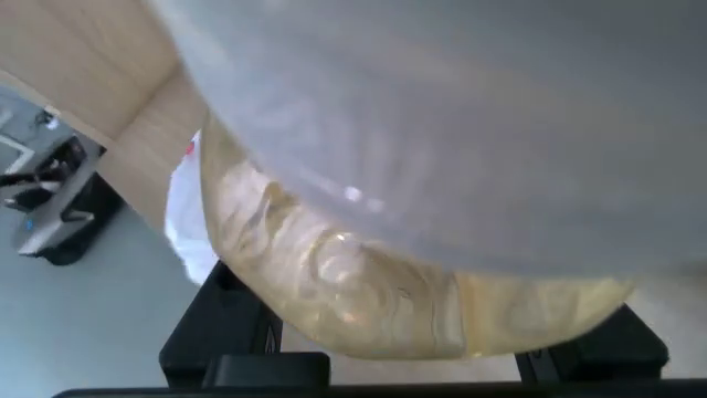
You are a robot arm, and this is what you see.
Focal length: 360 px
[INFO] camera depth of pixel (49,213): 126 cm
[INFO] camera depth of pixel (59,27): 59 cm
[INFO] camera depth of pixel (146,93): 72 cm
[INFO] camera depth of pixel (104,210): 140 cm
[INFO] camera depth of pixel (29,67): 59 cm
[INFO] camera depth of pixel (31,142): 162 cm
